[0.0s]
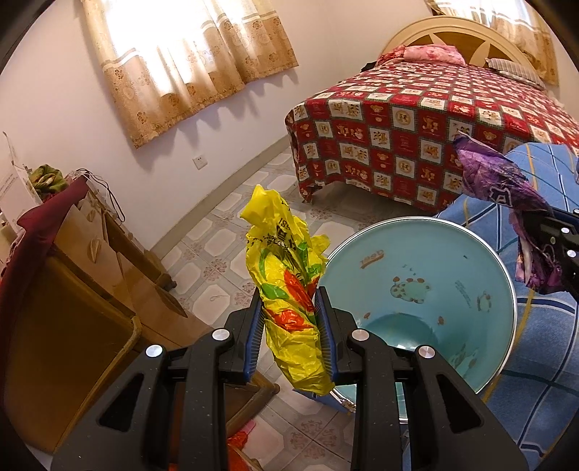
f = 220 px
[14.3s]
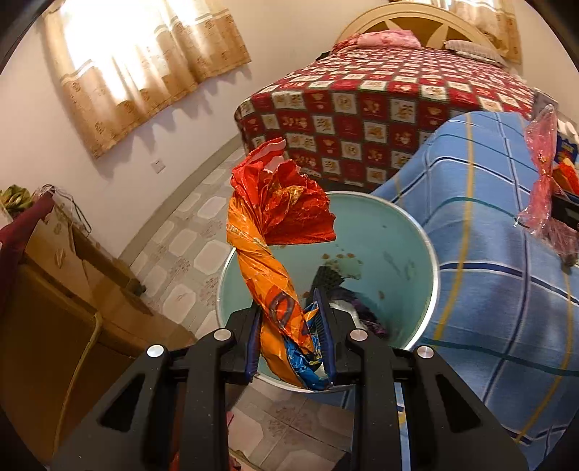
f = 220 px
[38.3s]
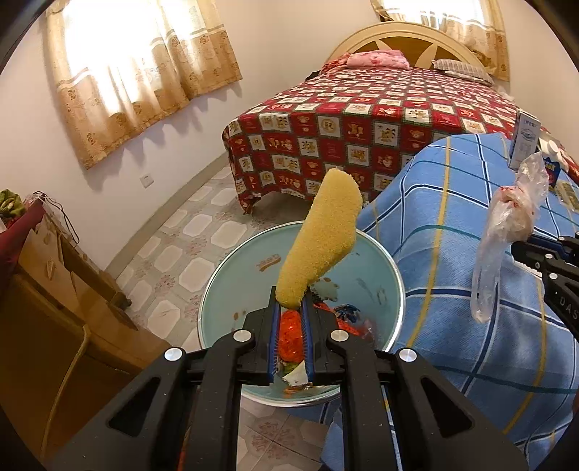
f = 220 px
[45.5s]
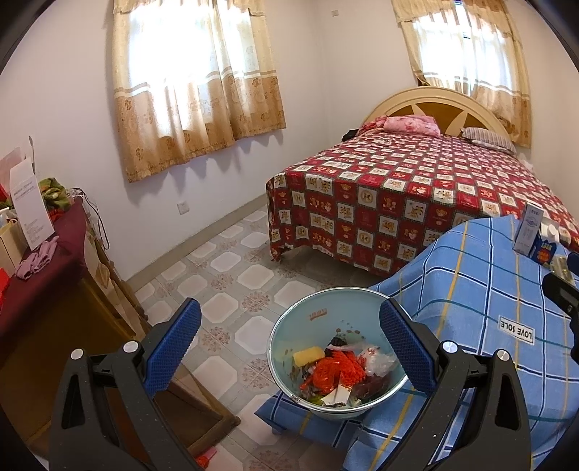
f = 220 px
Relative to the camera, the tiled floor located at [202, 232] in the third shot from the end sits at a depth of 50.1 inches.
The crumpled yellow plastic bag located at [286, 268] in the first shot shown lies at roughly 4.5 inches from the camera.
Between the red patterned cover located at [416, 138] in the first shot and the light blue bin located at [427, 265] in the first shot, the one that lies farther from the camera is the red patterned cover.
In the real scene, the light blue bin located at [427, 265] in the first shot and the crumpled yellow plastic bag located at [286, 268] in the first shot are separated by 10.1 inches, point to point.
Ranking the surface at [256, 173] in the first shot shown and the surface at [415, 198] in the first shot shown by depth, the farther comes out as the surface at [256, 173] in the first shot shown.
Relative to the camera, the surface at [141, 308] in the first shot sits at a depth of 13.0 inches.
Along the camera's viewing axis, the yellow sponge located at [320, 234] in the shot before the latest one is 4.4 inches out.
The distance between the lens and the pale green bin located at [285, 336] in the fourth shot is 14.1 inches.
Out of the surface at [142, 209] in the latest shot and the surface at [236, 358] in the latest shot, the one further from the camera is the surface at [142, 209] in the latest shot.
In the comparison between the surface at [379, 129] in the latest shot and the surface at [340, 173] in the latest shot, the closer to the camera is the surface at [340, 173] in the latest shot.
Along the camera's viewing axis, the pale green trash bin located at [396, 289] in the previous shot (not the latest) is 7.9 inches out.
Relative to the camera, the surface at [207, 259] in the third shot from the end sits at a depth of 44.3 inches.
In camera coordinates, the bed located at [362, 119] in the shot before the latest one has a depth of 24.4 inches.
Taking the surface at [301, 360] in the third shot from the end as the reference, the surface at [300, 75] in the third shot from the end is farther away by 30.3 inches.
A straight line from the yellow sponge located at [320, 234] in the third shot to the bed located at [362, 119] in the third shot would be 26.4 inches long.
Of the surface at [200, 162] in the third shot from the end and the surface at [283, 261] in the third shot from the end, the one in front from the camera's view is the surface at [283, 261] in the third shot from the end.
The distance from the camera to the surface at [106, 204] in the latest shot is 41.3 inches.
